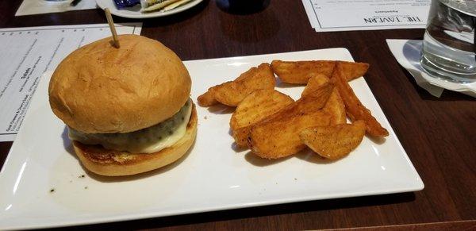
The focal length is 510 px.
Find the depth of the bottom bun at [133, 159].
39.9 cm.

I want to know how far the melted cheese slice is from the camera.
40.6 cm.

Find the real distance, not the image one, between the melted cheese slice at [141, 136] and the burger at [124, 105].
3.4 cm.

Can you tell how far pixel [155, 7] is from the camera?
62.1 cm.

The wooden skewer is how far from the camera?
40.0 cm.

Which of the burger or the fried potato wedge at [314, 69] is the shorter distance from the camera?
The burger.

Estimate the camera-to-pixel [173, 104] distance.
40.3 cm.

